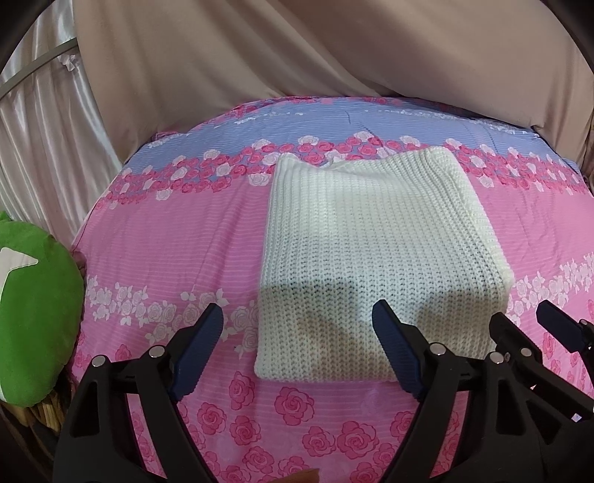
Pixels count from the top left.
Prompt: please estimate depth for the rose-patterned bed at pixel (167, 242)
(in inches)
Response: Its depth is about 11.6 in.

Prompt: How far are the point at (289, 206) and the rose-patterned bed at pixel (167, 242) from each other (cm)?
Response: That's roughly 19.9 cm.

